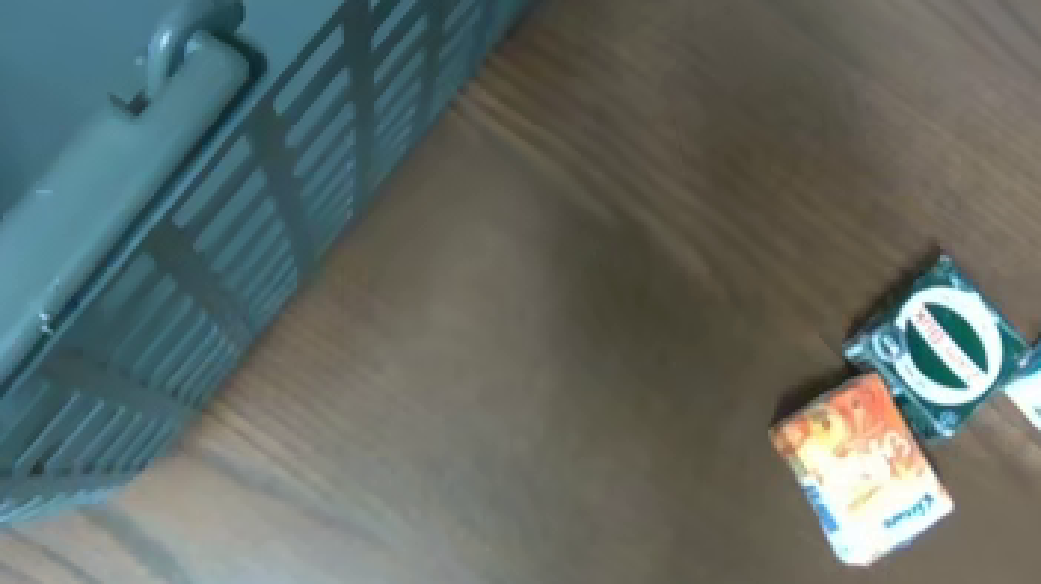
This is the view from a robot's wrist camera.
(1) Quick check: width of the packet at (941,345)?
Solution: Around 6.2 cm.
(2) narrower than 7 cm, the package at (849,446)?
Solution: Yes.
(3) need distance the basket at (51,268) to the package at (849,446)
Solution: Around 33.4 cm.
